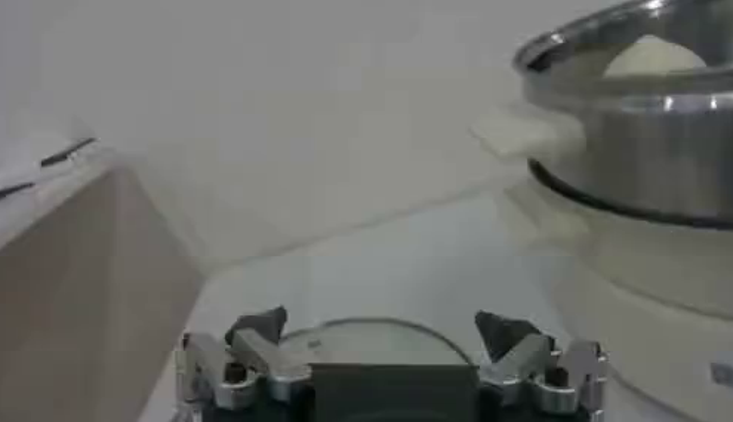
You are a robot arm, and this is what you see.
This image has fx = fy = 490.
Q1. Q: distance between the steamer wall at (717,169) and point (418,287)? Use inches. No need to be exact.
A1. 13

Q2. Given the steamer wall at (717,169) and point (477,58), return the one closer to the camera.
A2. steamer wall at (717,169)

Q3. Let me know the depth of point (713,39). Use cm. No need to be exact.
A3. 40

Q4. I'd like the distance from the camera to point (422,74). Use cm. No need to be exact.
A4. 62

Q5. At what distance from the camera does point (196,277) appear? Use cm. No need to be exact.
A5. 73

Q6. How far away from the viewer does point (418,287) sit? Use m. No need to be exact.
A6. 0.53

